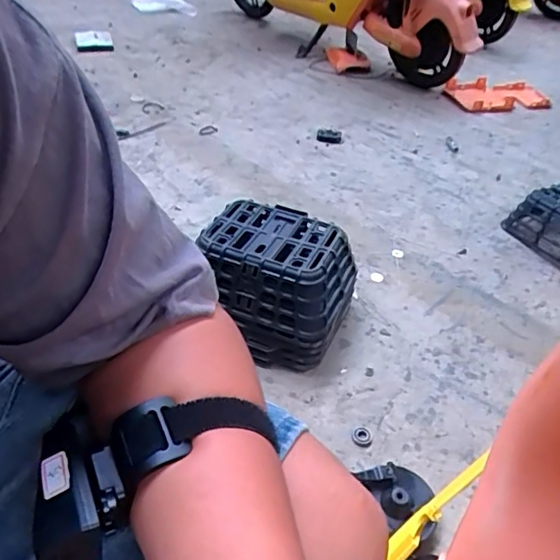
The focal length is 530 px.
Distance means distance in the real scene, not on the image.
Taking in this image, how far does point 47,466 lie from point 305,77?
6.474ft

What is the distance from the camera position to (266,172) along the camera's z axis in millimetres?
1538

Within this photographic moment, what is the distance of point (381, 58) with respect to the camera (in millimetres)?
2043

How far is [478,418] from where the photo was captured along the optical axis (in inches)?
39.02

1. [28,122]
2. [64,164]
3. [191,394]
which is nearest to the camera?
[28,122]

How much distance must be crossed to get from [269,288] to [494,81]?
5.828ft

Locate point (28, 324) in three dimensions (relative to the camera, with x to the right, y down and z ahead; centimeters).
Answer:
(-12.8, 2.2, 26.9)

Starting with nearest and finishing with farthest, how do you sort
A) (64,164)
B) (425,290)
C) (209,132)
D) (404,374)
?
(64,164), (404,374), (425,290), (209,132)

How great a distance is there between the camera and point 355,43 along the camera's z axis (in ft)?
6.605

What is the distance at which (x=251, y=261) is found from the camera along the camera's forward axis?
961 mm

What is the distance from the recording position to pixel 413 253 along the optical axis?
1339 mm

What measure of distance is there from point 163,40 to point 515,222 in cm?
161.0

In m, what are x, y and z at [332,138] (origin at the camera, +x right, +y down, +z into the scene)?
(0.166, -0.450, 1.685)

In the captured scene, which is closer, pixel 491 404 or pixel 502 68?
pixel 491 404

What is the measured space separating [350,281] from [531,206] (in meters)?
0.656

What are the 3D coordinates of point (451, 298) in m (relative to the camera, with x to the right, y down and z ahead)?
(0.400, 0.043, 1.237)

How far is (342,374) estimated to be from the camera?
41.05 inches

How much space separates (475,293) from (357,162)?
0.576m

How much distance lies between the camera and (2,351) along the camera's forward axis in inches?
11.10

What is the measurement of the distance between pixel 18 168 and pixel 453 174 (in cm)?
158.4

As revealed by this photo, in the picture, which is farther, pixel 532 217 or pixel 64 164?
pixel 532 217

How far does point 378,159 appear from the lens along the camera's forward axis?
1631 millimetres
